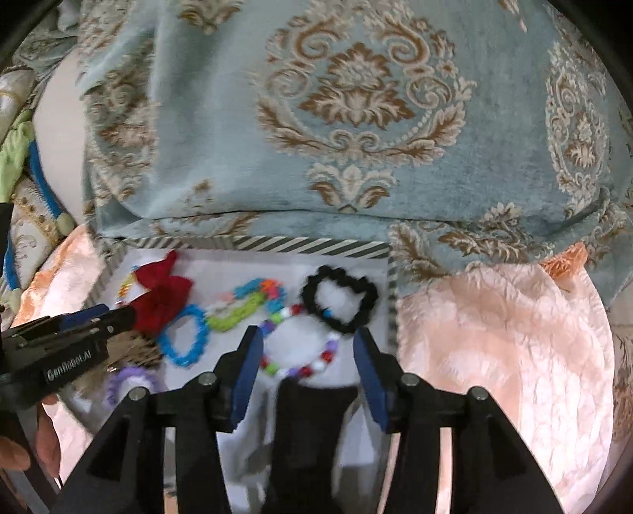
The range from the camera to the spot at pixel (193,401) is 6 cm.
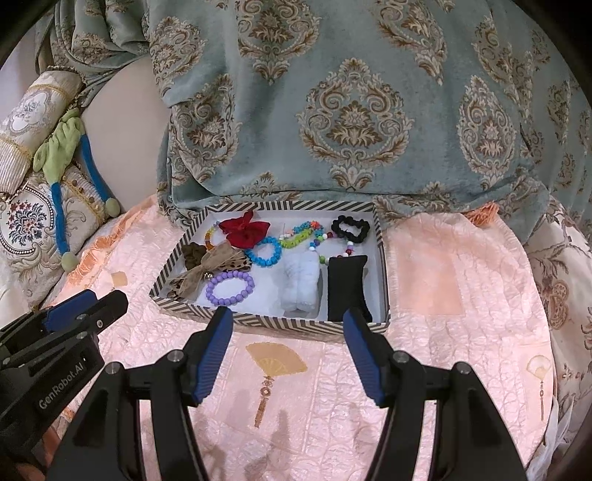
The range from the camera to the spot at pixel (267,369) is 23 cm.
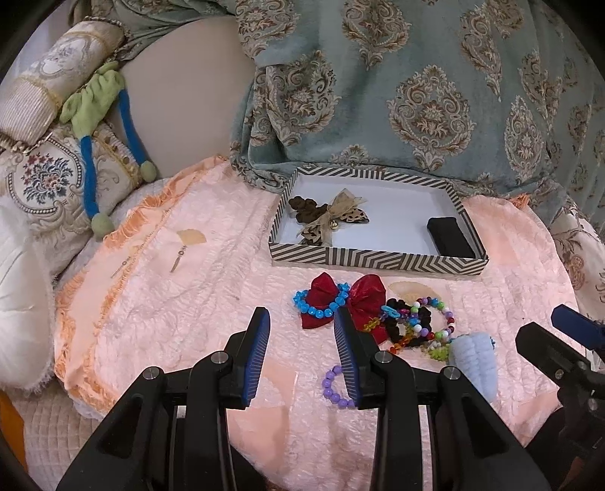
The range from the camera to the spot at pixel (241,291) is 29 cm.
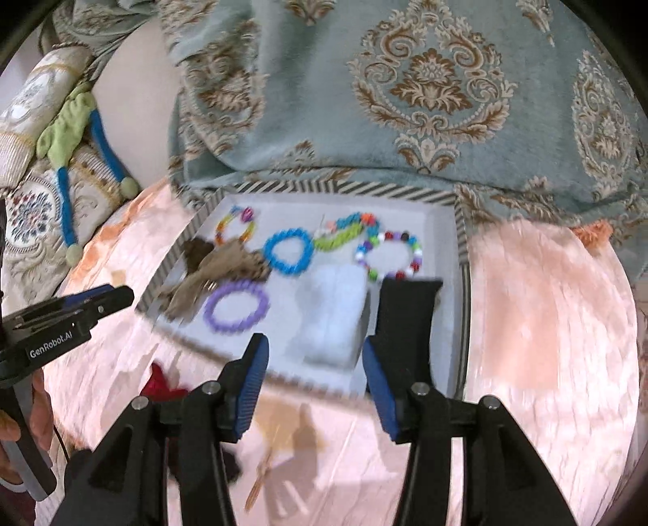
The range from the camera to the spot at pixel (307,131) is 30 cm.
